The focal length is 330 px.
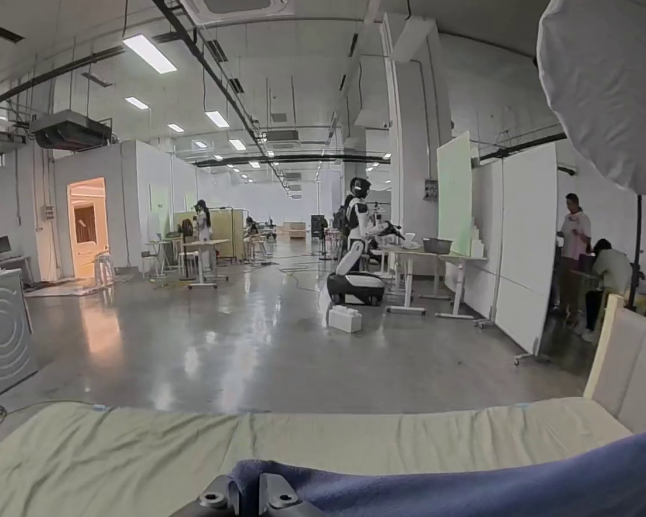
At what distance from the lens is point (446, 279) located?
5.137m

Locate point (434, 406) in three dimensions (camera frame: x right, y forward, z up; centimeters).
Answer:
(71.0, 183.2, -84.8)

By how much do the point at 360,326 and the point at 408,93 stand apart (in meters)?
4.627

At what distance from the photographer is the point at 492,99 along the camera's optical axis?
20.517 feet

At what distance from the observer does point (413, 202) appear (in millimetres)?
5742

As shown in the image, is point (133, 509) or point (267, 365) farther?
point (267, 365)

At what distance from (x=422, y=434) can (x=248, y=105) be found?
803.4 cm

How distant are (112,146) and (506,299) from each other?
7.364m

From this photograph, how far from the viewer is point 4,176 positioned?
4.889m

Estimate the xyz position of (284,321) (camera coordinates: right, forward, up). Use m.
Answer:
(-0.397, 3.442, -0.663)

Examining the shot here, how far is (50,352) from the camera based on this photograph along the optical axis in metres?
2.259

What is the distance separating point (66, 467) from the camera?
508mm

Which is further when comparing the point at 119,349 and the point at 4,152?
the point at 4,152

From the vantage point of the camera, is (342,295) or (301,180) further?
(301,180)

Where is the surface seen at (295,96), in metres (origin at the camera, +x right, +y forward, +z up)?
(-0.465, 7.371, 3.813)

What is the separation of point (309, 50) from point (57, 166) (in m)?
5.937

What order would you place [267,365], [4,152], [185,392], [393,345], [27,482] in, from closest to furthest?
[27,482], [185,392], [267,365], [393,345], [4,152]

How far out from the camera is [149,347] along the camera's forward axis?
2.597m

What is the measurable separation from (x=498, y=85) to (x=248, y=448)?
809.5 centimetres

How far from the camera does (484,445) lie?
747 millimetres

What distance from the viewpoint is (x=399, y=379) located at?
2189mm

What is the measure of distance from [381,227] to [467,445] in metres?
3.474

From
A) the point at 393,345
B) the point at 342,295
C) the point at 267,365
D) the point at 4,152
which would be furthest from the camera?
the point at 4,152
